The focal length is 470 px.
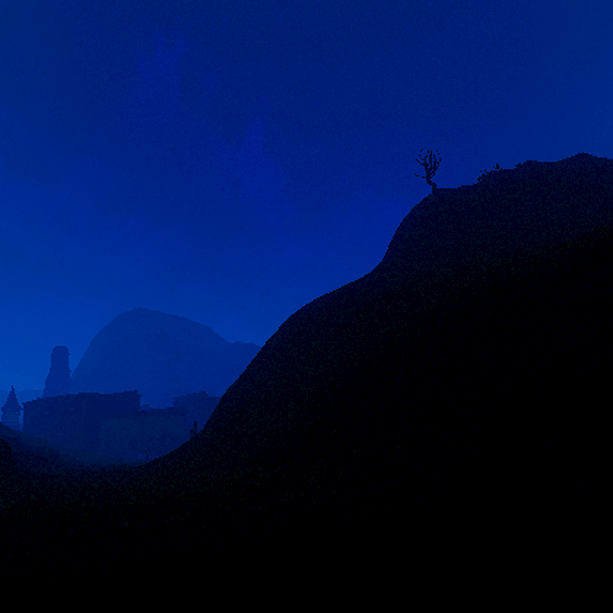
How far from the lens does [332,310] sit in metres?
29.2

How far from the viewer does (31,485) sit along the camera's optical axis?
21.2 meters

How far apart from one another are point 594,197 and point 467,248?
9893 millimetres

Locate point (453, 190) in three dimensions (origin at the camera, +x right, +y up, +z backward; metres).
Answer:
(11.88, 9.27, -38.49)

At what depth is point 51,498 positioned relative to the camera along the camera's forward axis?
51.3ft

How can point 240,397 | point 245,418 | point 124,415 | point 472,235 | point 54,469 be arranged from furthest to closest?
point 124,415
point 54,469
point 472,235
point 240,397
point 245,418

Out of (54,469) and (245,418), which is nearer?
(245,418)

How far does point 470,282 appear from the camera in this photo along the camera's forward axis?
18260 millimetres

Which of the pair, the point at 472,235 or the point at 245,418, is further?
the point at 472,235

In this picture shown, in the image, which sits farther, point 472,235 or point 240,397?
point 472,235

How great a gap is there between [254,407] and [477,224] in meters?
20.3

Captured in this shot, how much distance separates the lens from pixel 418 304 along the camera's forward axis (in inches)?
788

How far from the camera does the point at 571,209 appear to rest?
31.0m

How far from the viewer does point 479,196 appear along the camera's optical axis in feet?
119

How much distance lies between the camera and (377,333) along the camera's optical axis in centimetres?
2019

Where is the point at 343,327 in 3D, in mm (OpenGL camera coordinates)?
(2010, -1158, -24873)

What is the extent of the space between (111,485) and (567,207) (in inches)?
1250

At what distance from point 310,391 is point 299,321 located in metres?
11.2

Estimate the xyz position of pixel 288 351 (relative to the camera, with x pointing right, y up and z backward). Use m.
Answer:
(-1.09, -2.75, -28.47)

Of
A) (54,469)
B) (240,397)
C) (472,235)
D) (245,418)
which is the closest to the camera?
(245,418)

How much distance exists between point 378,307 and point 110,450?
68200mm

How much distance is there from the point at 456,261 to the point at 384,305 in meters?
6.19

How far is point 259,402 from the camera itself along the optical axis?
25.5 metres
